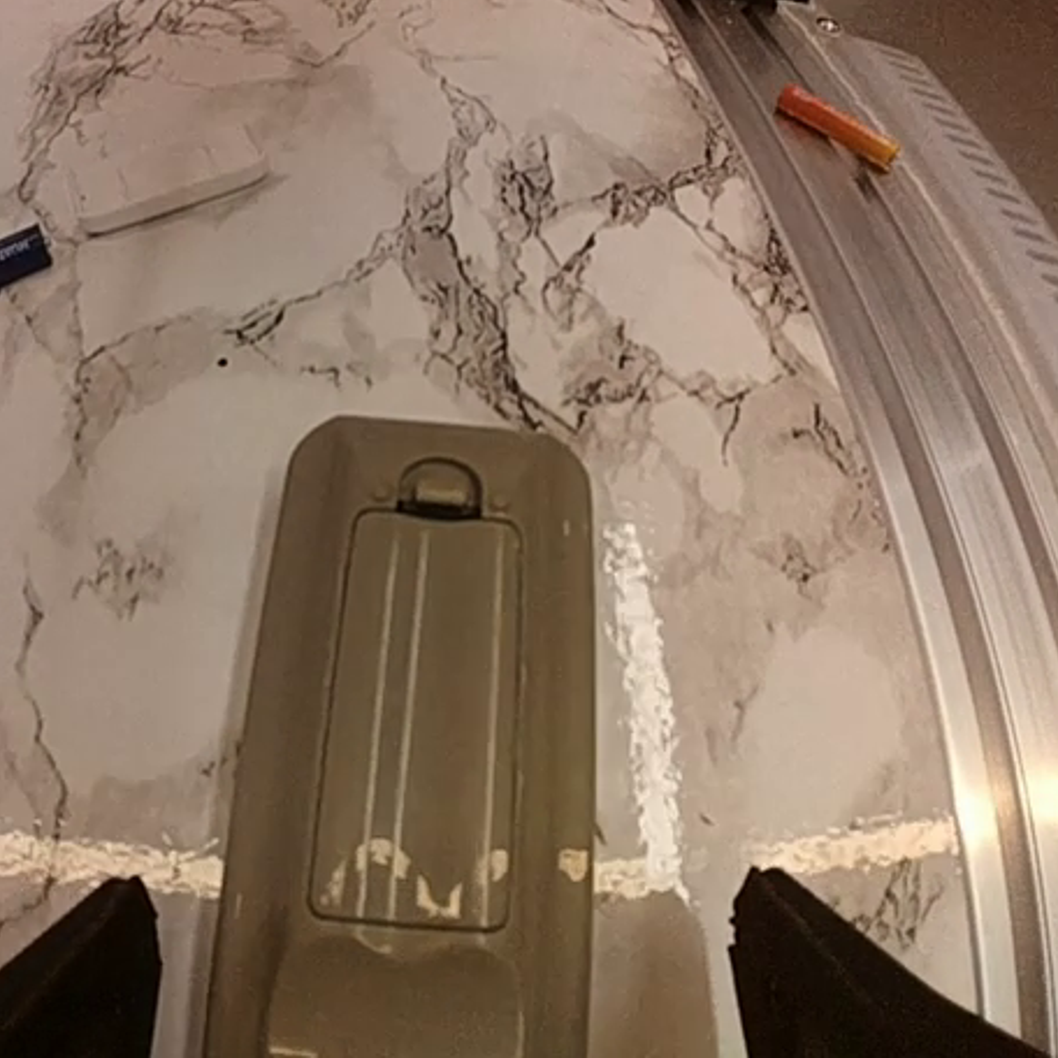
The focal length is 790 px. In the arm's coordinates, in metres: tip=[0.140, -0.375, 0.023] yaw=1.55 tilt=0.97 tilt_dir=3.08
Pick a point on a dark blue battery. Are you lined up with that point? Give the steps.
Dark blue battery: at (17, 256)
Spot straight below the gripper: (444, 925)
Error right in the picture ≈ -0.098 m
Error up in the picture ≈ 0.132 m
Picture right, in the arm's axes = (cos(yaw), sin(yaw)) = (cos(1.55), sin(1.55)) = (0.021, 1.000)
Picture up, in the arm's axes = (-sin(yaw), cos(yaw)) = (-1.000, 0.021)
Move = error right · picture right + error up · picture up = -0.098 · (0.021, 1.000) + 0.132 · (-1.000, 0.021) = (-0.134, -0.095) m
New position = tip + move = (0.140, -0.375) + (-0.134, -0.095) = (0.006, -0.470) m
Length of the move = √((-0.134)² + (-0.095)²) = 0.164 m
Lined up (within 0.02 m)? 0.164 ≥ 0.02, so no
